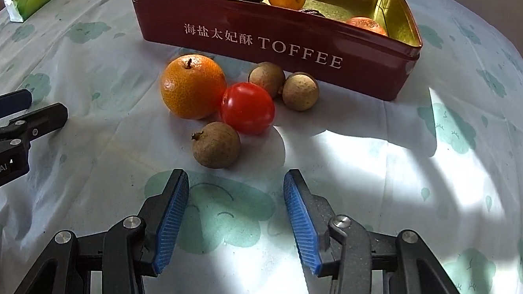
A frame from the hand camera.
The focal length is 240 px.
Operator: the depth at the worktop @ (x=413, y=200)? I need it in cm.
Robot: The worktop @ (x=413, y=200) sits about 11.2 cm away.
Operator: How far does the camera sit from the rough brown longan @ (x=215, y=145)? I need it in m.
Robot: Looks like 0.118 m.
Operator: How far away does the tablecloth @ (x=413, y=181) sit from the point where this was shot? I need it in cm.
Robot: The tablecloth @ (x=413, y=181) sits about 11.9 cm away.
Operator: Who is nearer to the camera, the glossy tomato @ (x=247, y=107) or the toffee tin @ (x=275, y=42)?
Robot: The glossy tomato is the nearer one.
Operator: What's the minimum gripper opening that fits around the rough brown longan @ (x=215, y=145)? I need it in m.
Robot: It measures about 0.025 m.
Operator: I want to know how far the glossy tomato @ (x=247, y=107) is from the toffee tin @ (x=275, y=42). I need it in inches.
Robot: ~2.4 in
